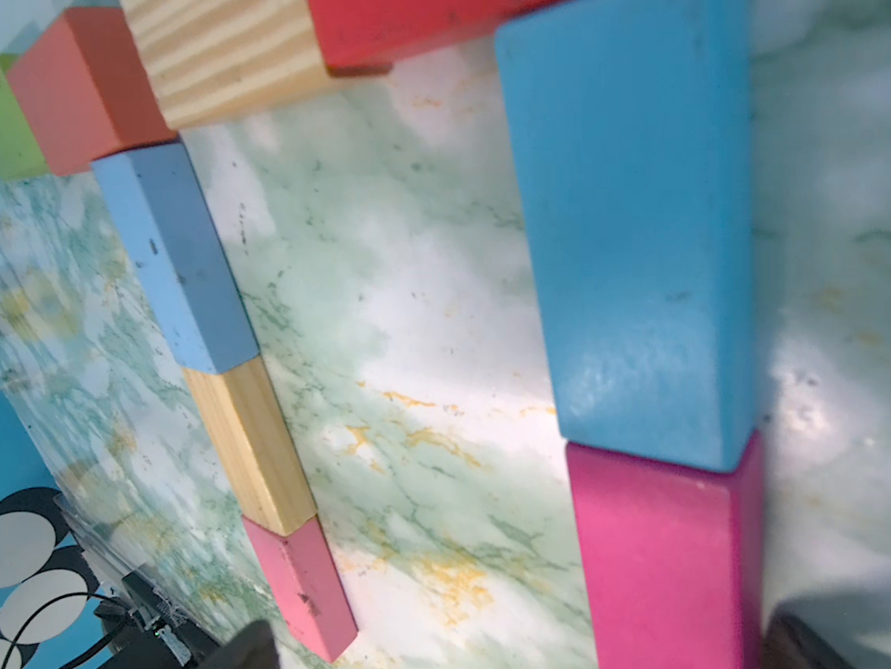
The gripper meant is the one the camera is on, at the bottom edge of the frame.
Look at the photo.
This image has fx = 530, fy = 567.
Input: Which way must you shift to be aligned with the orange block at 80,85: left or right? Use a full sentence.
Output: To reach the orange block at 80,85, the hand has to go left.
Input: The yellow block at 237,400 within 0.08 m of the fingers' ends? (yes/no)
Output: No
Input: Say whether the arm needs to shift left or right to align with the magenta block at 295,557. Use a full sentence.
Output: The side of the gripper that the magenta block at 295,557 is on is the left.
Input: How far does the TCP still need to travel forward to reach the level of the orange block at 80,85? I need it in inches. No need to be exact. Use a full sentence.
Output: The along-axis distance from the fingertips to the orange block at 80,85 works out to 3 in.
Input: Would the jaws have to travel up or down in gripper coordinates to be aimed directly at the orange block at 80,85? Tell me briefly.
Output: The gripper should go up.
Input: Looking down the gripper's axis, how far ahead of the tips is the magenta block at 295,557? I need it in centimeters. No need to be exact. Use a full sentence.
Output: Depth-wise, along the approach, the magenta block at 295,557 lies in front of the fingers by 7 cm.
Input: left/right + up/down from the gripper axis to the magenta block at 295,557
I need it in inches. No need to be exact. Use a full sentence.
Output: It's 3 in left and 2 in down in the gripper's frame.
